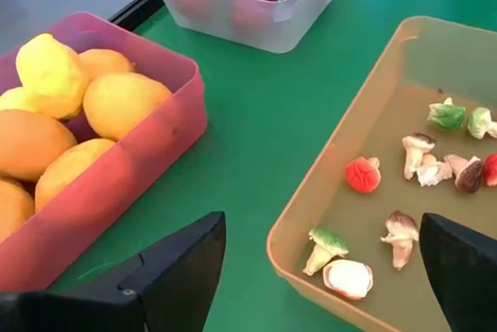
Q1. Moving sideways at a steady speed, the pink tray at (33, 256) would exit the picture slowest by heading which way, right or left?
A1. right

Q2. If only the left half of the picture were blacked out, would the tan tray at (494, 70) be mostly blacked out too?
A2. no

